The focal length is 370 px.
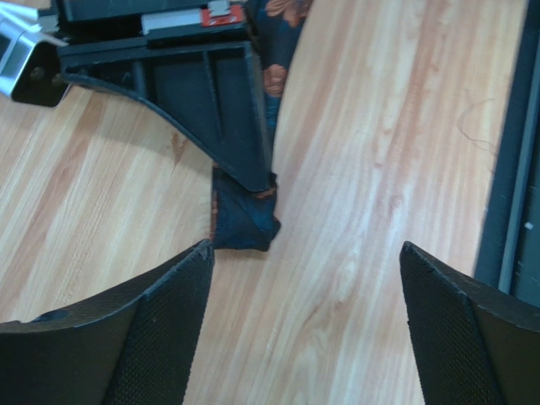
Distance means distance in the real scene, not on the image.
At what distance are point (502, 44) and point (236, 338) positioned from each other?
0.892 feet

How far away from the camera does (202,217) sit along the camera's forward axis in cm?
23.4

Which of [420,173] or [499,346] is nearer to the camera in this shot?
[499,346]

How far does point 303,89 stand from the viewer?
0.251m

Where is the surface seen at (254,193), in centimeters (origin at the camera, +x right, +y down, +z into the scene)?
(-0.9, -0.5, 22.5)

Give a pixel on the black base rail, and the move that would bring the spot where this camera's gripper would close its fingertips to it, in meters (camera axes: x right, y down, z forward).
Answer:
[194,86], offset (-0.056, -0.084, 0.057)

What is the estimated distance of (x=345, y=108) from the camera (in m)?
0.245

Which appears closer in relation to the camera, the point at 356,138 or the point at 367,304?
the point at 367,304

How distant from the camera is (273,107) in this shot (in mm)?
249

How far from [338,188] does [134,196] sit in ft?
0.427

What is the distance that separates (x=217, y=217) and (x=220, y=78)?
8.2cm

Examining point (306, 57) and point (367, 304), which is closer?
point (367, 304)

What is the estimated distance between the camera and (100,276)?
23.1cm

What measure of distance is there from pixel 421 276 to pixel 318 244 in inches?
4.19

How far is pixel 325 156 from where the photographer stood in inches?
9.37

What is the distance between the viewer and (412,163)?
0.760 ft

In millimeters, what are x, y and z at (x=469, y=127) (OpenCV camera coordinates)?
(135, -51, 234)

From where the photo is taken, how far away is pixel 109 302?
89mm
